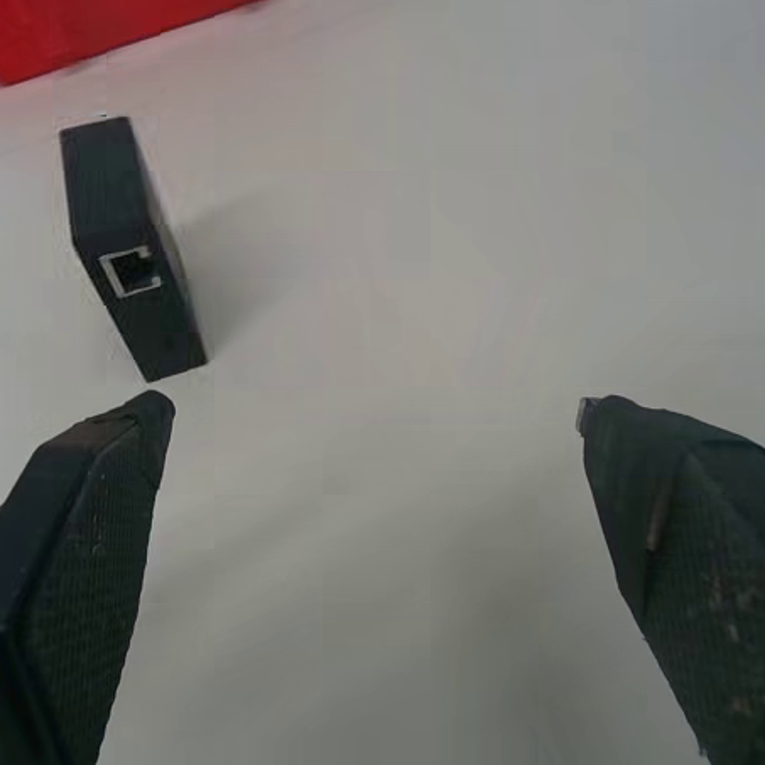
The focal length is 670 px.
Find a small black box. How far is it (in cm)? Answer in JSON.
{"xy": [122, 237], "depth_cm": 15.4}
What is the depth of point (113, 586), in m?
0.075
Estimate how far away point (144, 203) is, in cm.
15.7
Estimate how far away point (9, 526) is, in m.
0.064
